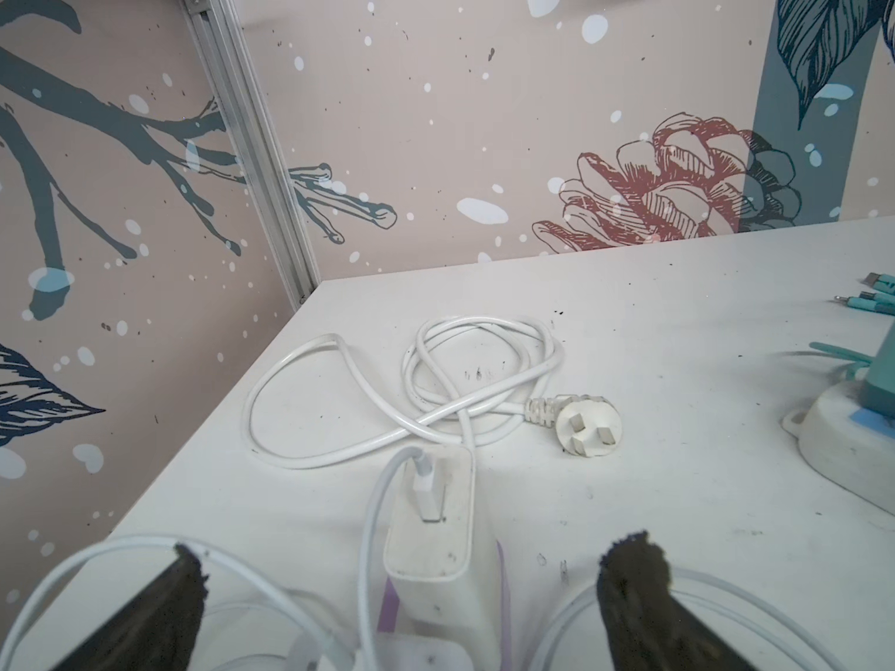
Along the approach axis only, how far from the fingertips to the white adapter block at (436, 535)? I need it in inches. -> Still 0.7 inches.
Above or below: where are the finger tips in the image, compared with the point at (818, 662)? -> The finger tips appear above the point at (818, 662) in the image.
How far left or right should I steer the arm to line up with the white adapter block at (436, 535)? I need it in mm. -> My estimate is 12 millimeters to the right.
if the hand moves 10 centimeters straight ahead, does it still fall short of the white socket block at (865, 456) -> no
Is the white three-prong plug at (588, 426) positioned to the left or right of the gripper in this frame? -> My answer: right.
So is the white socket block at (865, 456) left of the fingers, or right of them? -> Should be right.
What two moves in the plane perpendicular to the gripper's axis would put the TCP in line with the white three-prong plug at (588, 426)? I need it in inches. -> You'd move 4.4 inches to the right and 2.1 inches down.
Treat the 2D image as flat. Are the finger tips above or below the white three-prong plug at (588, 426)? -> The finger tips appear below the white three-prong plug at (588, 426) in the 2D image.
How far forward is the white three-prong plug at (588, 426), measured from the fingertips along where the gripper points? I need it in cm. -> That'd be 11.9 centimeters.
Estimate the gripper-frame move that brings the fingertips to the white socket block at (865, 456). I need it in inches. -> The fingertips will meet the white socket block at (865, 456) after a gripper-frame move of 8.4 inches to the right, 1.3 inches down and 2.9 inches forward.
